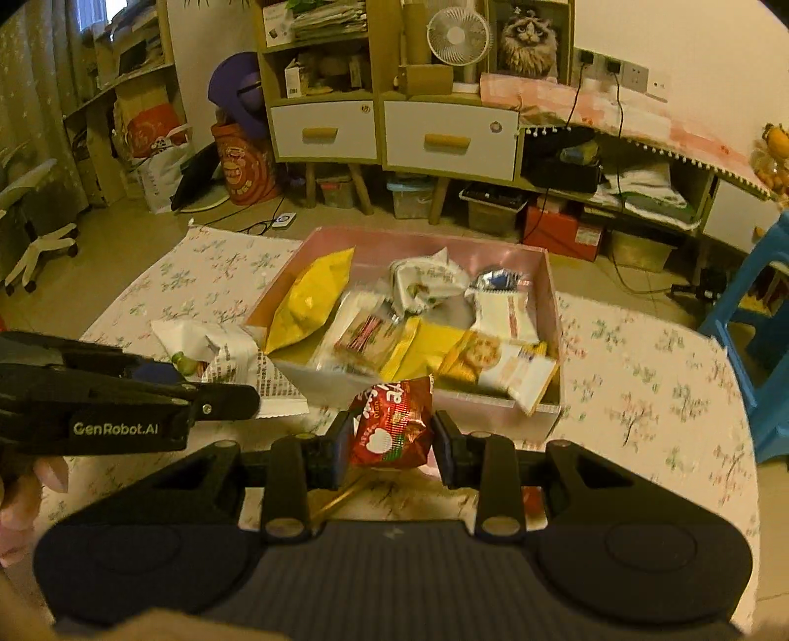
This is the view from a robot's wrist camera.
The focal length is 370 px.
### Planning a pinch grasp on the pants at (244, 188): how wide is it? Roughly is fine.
The camera can't see the pants from here.

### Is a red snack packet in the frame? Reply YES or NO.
YES

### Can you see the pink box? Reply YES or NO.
YES

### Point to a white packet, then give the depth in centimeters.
(217, 350), 17 cm

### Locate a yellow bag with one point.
(311, 301)

